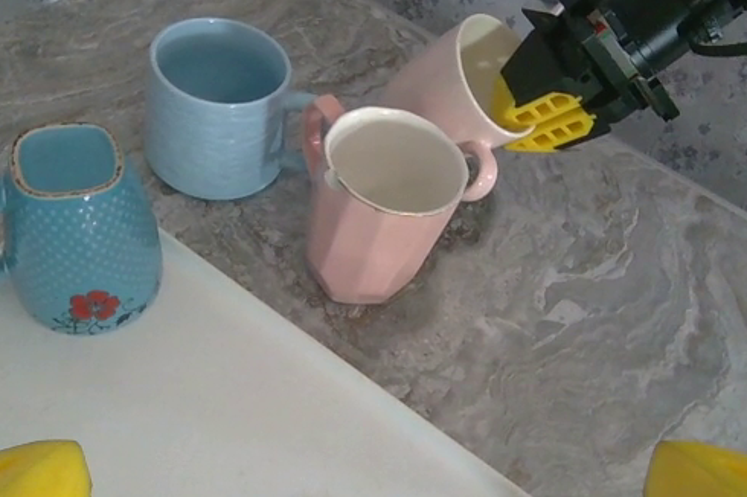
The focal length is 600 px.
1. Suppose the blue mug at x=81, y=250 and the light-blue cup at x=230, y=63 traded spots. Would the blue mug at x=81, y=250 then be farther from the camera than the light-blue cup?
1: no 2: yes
2
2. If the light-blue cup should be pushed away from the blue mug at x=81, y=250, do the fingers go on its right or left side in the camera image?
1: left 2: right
1
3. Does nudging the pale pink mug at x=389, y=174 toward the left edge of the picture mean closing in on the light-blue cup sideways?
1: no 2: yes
2
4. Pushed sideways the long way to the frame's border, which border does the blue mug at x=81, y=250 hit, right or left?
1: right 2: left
1
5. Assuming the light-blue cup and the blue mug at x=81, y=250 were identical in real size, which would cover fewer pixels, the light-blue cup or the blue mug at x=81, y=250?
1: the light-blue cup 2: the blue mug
1
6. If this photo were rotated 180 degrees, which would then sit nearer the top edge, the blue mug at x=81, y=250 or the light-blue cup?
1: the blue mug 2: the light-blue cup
1
